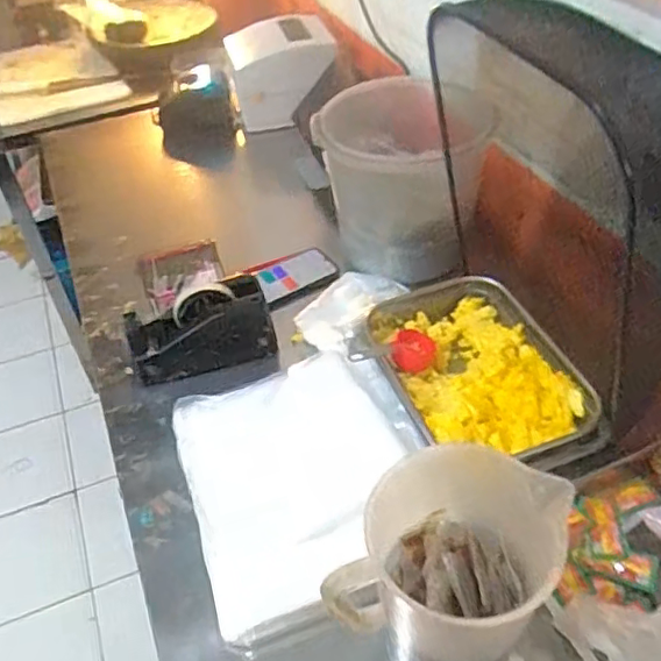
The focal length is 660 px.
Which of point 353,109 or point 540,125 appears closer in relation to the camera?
point 540,125

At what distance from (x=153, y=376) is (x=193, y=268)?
7.86 inches

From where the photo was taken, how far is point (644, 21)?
667mm

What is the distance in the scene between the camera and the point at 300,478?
2.502ft

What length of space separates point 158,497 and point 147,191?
0.882 meters

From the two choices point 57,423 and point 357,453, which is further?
point 57,423

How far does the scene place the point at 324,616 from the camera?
65.9cm

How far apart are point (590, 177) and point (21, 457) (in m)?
1.587

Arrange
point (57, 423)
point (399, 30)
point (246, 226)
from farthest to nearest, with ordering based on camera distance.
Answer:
1. point (57, 423)
2. point (246, 226)
3. point (399, 30)

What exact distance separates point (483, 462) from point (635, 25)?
482 millimetres

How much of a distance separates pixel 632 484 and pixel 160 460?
54.2cm

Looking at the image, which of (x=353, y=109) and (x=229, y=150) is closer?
(x=353, y=109)

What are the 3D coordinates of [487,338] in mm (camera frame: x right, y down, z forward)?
(206, 10, 869)

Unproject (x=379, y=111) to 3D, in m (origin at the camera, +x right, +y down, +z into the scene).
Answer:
(0.072, -0.320, 0.960)

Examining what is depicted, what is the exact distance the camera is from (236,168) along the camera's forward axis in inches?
55.37

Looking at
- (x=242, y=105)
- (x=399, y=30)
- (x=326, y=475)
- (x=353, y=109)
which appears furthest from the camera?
(x=242, y=105)

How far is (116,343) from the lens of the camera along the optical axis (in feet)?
3.055

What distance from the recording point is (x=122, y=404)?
87.1 cm

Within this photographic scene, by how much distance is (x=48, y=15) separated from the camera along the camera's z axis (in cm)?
162.0

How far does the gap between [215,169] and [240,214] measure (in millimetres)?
148

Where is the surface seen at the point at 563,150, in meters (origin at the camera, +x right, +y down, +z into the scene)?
(0.305, -0.235, 0.862)

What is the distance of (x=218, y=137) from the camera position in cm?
136.0

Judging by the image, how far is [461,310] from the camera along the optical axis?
0.887m
